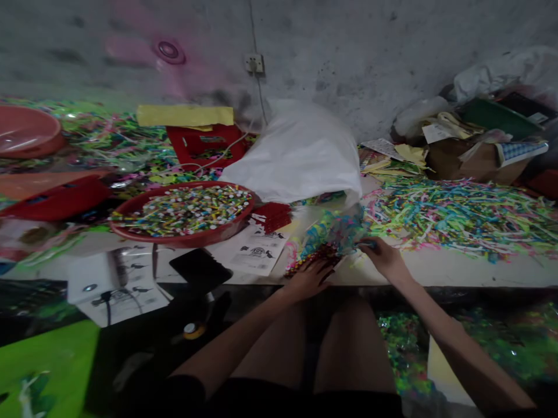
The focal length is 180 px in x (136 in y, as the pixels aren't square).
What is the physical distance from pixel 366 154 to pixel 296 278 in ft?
3.438

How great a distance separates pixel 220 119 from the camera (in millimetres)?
778

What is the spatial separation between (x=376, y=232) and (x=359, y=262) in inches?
7.26

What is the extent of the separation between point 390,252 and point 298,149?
58.8 cm

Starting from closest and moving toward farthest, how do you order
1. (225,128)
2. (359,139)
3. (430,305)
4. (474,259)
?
1. (430,305)
2. (474,259)
3. (225,128)
4. (359,139)

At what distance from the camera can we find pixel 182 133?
2.811 feet

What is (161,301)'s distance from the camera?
54.5 cm

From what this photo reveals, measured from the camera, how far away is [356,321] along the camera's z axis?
42.2 centimetres

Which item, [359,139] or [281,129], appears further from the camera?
[359,139]

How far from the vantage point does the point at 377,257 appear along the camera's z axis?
1.074 ft

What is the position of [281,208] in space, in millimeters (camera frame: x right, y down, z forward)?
(9, 0, 609)

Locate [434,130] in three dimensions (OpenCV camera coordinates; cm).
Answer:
(72.4, -50.1, 71.7)

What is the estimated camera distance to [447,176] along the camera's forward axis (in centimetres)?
82.8

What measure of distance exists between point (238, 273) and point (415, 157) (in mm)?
1185

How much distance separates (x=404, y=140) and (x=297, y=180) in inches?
38.09

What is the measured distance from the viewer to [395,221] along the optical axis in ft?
2.054

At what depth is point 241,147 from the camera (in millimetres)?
931

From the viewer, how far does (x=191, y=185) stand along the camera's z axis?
0.749 meters

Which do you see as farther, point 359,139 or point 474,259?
point 359,139

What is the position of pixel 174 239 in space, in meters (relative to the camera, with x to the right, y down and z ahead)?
(-0.242, 0.097, 0.523)

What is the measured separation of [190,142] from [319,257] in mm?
1046

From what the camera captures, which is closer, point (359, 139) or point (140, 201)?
point (140, 201)

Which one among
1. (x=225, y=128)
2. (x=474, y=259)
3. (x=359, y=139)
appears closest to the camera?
(x=474, y=259)
